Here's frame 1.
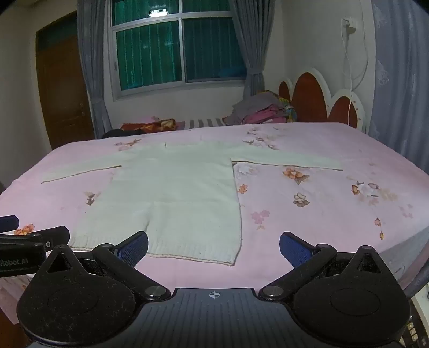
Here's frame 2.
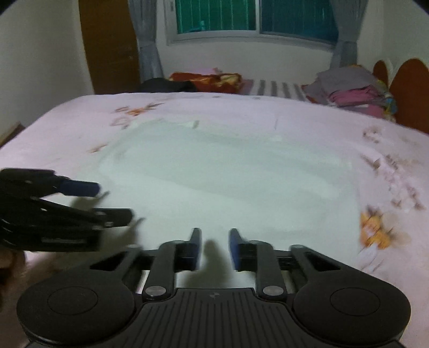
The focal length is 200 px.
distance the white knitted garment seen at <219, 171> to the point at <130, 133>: 20.8 centimetres
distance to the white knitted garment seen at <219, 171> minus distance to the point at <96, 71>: -152.3 centimetres
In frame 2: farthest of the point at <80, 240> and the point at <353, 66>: the point at <353, 66>
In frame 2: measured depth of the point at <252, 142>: 30.7 centimetres
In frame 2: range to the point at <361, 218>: 19.5 centimetres
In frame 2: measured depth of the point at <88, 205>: 21.9 centimetres
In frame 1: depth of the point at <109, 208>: 42.2 centimetres
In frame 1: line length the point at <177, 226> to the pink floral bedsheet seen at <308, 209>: 27.8 centimetres
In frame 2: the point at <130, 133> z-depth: 35.0 centimetres
